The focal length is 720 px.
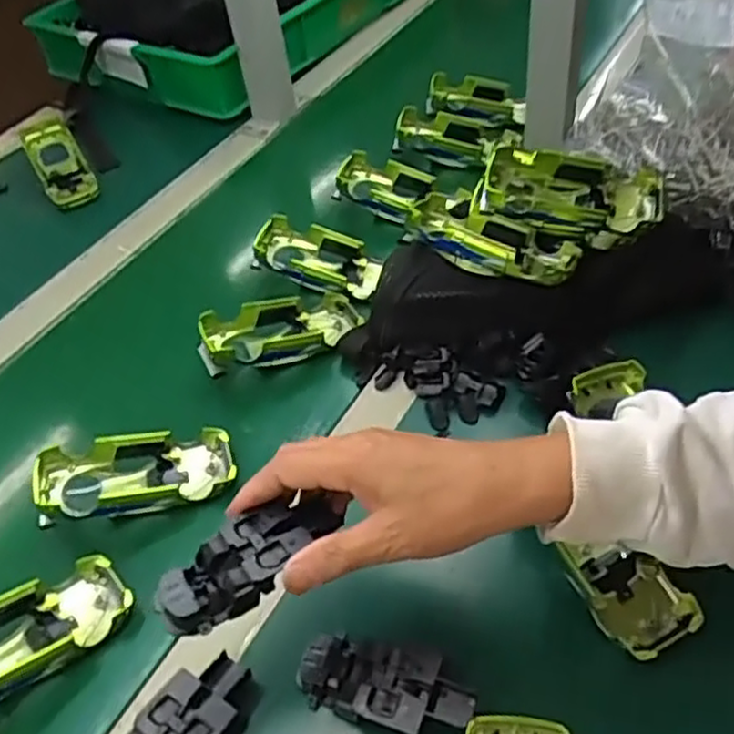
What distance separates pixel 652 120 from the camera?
0.666 m

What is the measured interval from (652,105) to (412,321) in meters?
0.318

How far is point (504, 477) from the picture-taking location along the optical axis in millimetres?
346

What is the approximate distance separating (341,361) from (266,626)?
0.761 ft

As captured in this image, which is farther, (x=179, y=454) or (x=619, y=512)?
(x=179, y=454)

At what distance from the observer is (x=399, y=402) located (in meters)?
0.560

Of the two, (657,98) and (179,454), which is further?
(657,98)

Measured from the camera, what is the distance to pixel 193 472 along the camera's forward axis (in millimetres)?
535

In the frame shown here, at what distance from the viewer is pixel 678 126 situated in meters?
0.639

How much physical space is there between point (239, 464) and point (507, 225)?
0.899ft

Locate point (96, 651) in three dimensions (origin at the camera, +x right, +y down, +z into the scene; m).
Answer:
(-0.168, 0.177, 0.450)

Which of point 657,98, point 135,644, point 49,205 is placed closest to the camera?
point 135,644

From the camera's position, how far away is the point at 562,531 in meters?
0.355

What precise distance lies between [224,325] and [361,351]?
120mm

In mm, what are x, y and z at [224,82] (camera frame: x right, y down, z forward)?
(-172, -343, 872)

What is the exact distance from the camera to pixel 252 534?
376 mm

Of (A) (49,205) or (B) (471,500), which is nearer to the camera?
(B) (471,500)

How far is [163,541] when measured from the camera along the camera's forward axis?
0.511 m

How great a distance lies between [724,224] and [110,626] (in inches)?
22.32

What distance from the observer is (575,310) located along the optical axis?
56.7cm

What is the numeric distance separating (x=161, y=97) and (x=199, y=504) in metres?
0.635

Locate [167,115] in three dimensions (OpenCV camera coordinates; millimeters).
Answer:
(-264, -332, 955)

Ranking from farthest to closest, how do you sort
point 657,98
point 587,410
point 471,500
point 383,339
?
point 657,98, point 383,339, point 587,410, point 471,500
